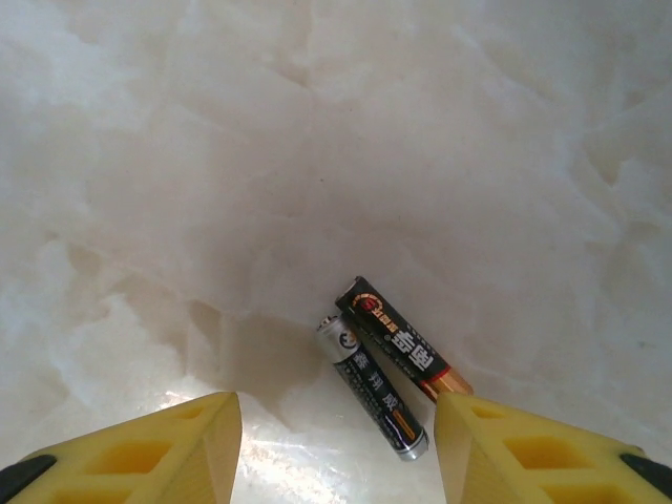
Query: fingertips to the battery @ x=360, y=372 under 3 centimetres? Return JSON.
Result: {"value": true}
